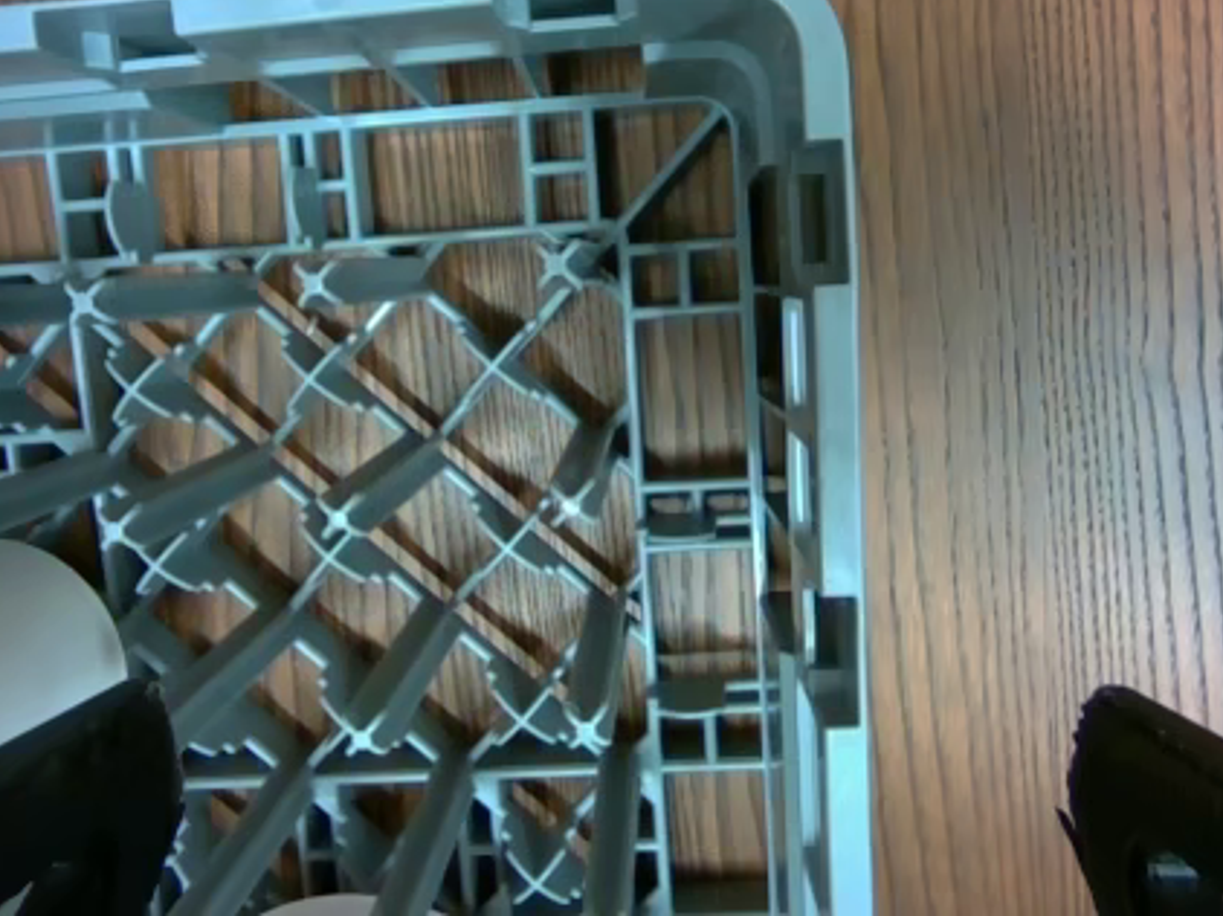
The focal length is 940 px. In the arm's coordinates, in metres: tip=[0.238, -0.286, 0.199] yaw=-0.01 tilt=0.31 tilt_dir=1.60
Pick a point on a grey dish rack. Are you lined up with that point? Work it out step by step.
Grey dish rack: at (79, 85)
Where the gripper would land: (631, 426)
Error right in the picture ~ -0.135 m
Error up in the picture ~ 0.092 m
Picture right, in the arm's axes = (cos(yaw), sin(yaw)) = (cos(-0.01), sin(-0.01)) = (1.000, -0.010)
Picture up, in the arm's axes = (-sin(yaw), cos(yaw)) = (0.010, 1.000)
Move = error right * picture right + error up * picture up = -0.135 * (1.000, -0.010) + 0.092 * (0.010, 1.000) = (-0.134, 0.093) m
Target = tip + move = (0.238, -0.286) + (-0.134, 0.093) = (0.104, -0.193) m
Length of the move = sqrt((-0.134)**2 + 0.093**2) = 0.163 m
Lined up (within 0.02 m)? 0.163 >= 0.02, so no
